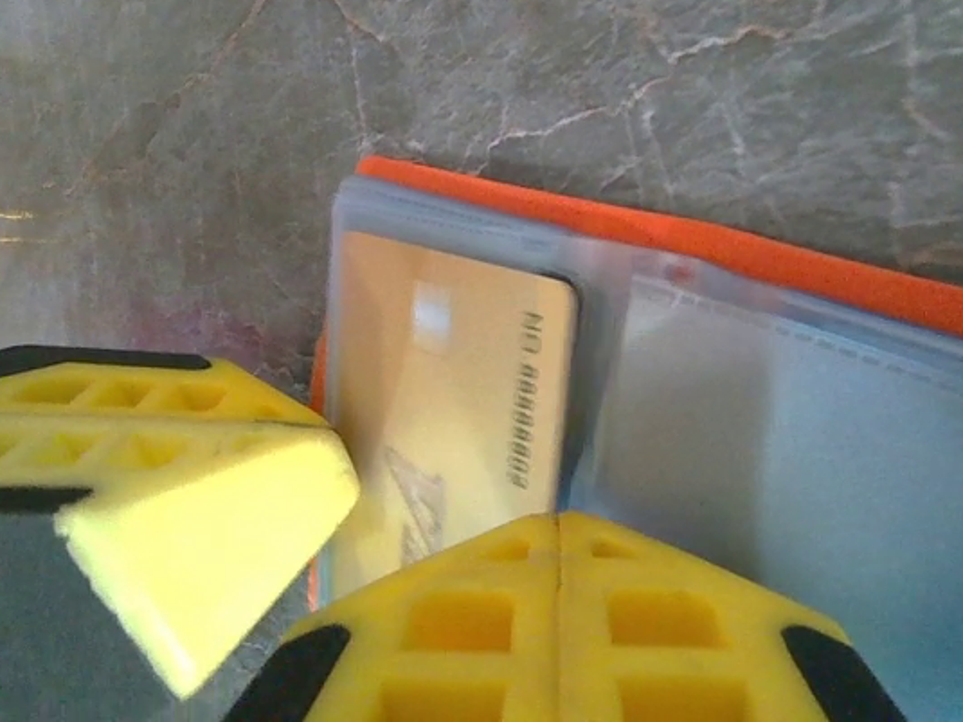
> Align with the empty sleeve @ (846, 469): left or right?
Right.
